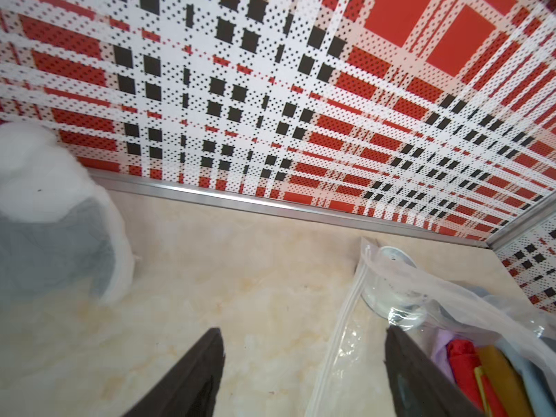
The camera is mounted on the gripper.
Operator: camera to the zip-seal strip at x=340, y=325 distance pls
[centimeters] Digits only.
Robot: 35.0
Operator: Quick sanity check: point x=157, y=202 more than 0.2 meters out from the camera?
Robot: Yes.
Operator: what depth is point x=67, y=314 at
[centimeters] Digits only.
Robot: 27.1
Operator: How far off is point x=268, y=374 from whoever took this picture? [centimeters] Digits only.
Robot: 28.6
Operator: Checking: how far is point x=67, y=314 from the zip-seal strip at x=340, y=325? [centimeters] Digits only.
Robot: 32.9
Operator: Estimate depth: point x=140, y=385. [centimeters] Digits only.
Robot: 25.0
